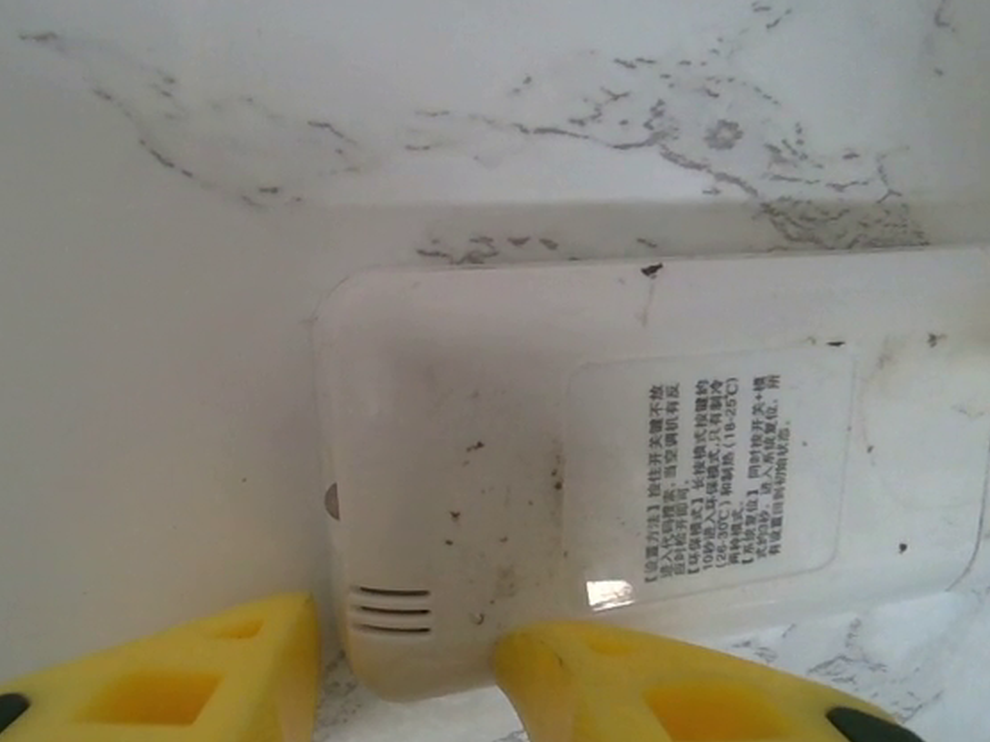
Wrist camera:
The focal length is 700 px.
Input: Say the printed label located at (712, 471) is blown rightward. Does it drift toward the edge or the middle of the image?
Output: The edge
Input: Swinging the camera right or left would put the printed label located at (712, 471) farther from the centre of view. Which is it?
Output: Left
